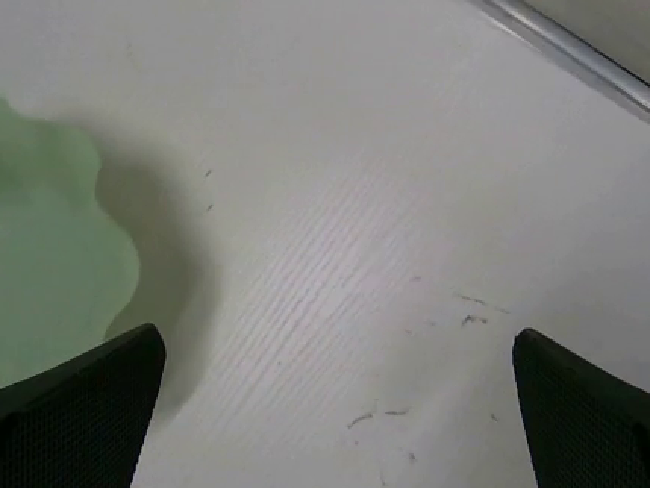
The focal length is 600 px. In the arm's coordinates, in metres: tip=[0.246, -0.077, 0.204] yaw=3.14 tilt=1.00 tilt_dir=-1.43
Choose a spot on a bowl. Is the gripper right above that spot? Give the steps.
Bowl: at (5, 269)
Going straight down, the gripper lands at: (425, 334)
Error right in the image ≈ -0.281 m
Error up in the image ≈ 0.041 m
Image right, in the arm's axes = (cos(yaw), sin(yaw)) = (cos(3.14), sin(3.14)) = (-1.000, 0.002)
Image up, in the arm's axes = (-sin(yaw), cos(yaw)) = (-0.002, -1.000)
Move = error right × image right + error up × image up = -0.281 × (-1.000, 0.002) + 0.041 × (-0.002, -1.000) = (0.281, -0.042) m
Target = tip + move = (0.246, -0.077) + (0.281, -0.042) = (0.527, -0.119) m
Distance to move = √(0.281² + (-0.042)²) = 0.284 m
Lined up (within 0.02 m)? 0.284 ≥ 0.02, so no
